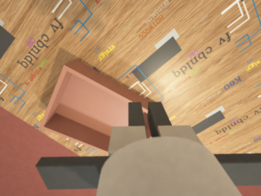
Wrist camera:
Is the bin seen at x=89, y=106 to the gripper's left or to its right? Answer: left
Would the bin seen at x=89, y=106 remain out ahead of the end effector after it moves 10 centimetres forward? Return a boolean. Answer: true
